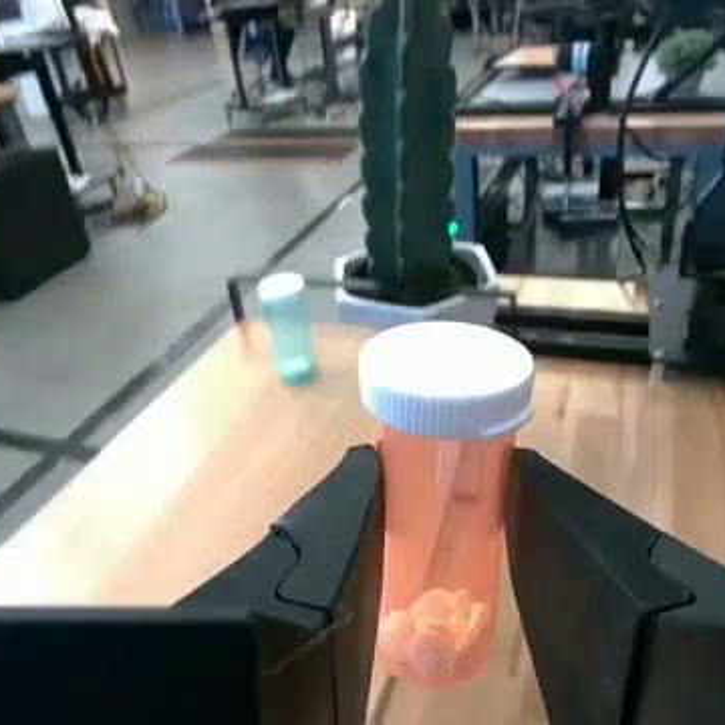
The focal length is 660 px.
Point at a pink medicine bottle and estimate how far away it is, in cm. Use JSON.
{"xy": [446, 371], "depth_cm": 9.6}
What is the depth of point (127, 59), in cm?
573.3
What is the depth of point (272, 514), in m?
0.300
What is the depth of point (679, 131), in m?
1.455
